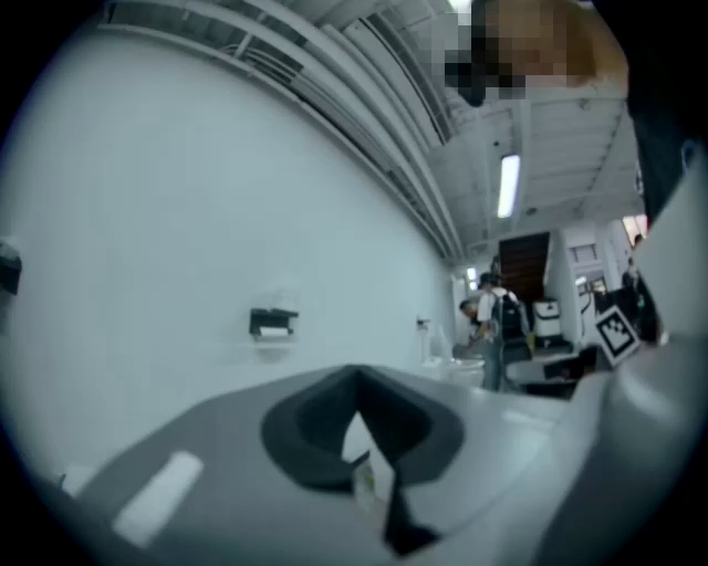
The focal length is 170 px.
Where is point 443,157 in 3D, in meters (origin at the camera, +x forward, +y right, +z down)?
(1.614, 1.064, -1.523)

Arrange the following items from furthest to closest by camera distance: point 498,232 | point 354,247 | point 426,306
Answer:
point 498,232 > point 426,306 > point 354,247

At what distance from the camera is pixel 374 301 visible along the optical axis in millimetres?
1260

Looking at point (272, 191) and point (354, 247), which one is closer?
point (272, 191)

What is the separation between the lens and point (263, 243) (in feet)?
2.195

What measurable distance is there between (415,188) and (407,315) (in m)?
1.562

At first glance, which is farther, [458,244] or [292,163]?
[458,244]

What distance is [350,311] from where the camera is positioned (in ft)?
3.396

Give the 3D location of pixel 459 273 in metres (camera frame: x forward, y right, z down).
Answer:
(4.872, 3.352, -0.279)

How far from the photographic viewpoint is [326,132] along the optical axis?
44.70 inches

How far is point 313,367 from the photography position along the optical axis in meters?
0.759

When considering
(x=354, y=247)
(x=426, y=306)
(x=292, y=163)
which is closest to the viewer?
(x=292, y=163)

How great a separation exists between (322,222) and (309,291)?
43.3cm

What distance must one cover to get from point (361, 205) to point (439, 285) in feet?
8.650

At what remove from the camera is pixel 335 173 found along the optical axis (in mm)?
1139

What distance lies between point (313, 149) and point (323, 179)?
0.848 feet

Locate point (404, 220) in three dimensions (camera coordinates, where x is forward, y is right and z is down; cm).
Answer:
(212.5, 65.6, -83.4)

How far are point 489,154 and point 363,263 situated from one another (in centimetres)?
214.5

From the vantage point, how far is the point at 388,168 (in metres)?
1.603

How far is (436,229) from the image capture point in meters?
2.849

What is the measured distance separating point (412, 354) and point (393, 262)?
1007 millimetres

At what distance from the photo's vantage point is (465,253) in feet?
13.345

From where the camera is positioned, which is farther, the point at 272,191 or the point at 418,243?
the point at 418,243
